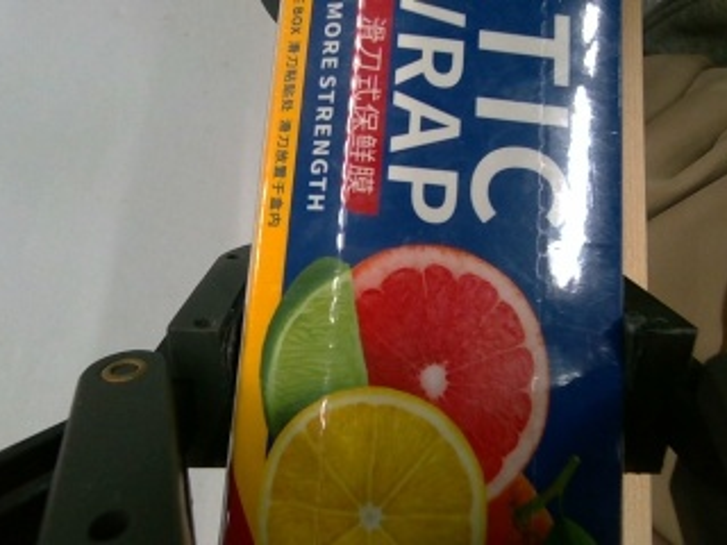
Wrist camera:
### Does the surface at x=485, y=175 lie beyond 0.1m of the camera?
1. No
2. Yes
1. No

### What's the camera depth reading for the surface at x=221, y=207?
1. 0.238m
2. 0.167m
2. 0.167m

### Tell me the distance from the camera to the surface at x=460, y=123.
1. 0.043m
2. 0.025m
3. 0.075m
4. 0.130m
3. 0.075m

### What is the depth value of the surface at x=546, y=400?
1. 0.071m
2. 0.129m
1. 0.071m

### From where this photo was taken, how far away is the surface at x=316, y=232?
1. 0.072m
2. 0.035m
1. 0.072m

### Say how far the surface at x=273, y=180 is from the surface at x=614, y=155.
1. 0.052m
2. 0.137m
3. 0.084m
1. 0.052m

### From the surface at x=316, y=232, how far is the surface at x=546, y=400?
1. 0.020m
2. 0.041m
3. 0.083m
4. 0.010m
2. 0.041m

